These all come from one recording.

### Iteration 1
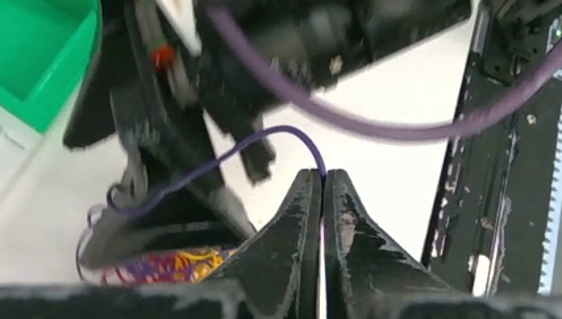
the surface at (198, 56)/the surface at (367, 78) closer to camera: The surface at (198, 56)
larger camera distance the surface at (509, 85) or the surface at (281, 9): The surface at (509, 85)
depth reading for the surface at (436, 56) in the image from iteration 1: 58 centimetres
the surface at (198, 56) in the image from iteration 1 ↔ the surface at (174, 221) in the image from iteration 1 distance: 8 centimetres

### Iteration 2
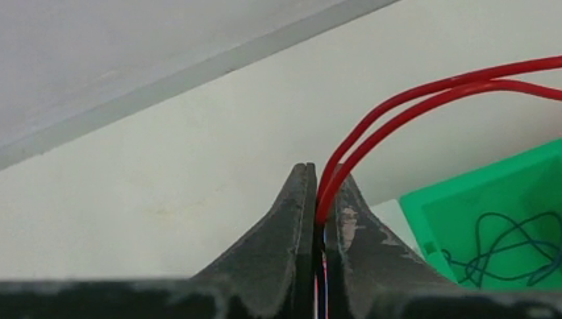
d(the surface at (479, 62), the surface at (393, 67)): 8 centimetres

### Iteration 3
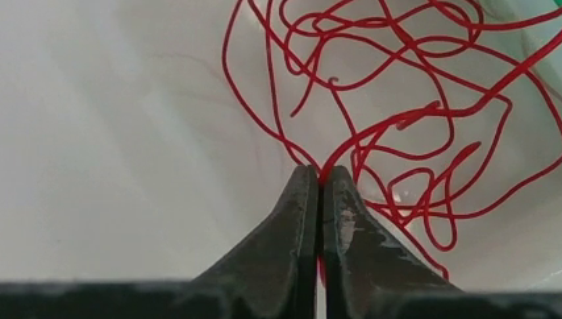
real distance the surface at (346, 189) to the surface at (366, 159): 12 centimetres
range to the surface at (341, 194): 12 centimetres
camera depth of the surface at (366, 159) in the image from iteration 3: 24 centimetres
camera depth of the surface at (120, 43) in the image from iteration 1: 26 centimetres
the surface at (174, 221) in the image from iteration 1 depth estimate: 25 centimetres
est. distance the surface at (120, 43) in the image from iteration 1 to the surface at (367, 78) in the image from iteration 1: 34 centimetres
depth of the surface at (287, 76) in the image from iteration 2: 47 centimetres
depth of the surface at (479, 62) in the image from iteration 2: 48 centimetres
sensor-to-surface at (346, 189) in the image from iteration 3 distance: 12 centimetres
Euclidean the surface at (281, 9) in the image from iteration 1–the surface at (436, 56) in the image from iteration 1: 40 centimetres
